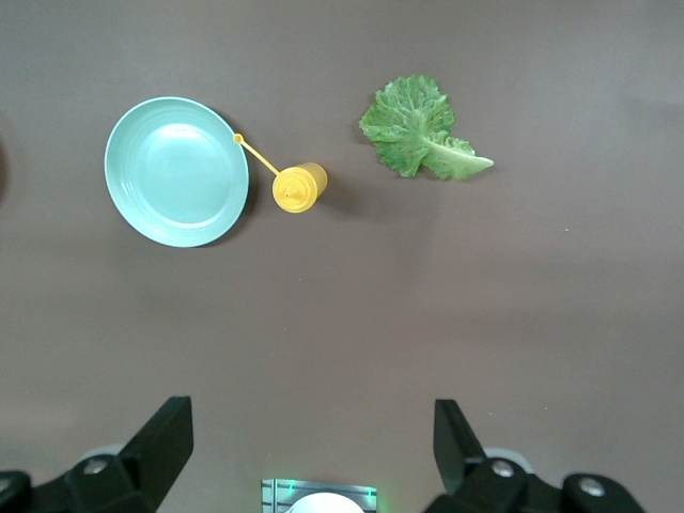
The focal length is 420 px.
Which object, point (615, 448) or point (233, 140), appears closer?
point (233, 140)

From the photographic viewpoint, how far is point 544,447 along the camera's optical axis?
2.137ft

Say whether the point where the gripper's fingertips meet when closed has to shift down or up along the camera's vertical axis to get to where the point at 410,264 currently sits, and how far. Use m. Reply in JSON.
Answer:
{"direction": "up", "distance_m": 0.051}

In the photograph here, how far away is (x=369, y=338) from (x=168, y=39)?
1.622ft

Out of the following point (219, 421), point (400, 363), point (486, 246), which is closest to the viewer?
point (486, 246)

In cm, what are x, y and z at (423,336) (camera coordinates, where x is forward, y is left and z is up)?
(61.7, -11.8, -11.6)

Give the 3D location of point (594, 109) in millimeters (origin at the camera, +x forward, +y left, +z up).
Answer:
(527, -322, 192)

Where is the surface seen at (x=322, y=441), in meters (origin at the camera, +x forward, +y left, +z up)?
(0.673, 0.036, -0.300)

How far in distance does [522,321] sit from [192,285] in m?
0.49

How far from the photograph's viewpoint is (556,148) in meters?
0.54

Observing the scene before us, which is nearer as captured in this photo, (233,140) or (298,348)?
(233,140)

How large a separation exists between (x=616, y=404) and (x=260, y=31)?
2.432 ft

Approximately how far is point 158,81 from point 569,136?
548 millimetres

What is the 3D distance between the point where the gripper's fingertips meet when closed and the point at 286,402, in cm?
53.0

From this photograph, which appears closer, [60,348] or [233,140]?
[233,140]

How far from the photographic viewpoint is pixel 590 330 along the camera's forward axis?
60.1cm

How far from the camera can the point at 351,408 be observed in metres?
0.66

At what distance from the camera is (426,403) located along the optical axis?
2.115ft

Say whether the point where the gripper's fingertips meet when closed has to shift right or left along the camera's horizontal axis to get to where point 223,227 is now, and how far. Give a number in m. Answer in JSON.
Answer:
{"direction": "left", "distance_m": 0.156}

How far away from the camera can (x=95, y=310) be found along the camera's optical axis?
0.64m

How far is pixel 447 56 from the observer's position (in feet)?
1.71

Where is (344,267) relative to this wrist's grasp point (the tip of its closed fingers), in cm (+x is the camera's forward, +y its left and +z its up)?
(43.5, -1.1, 4.6)

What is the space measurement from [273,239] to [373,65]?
0.27 meters

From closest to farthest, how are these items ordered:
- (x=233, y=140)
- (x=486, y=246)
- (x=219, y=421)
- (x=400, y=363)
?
(x=233, y=140) → (x=486, y=246) → (x=400, y=363) → (x=219, y=421)

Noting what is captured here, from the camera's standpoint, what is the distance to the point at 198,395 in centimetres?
66.5

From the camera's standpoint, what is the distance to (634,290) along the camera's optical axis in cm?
58.2

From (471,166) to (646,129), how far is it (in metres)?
0.23
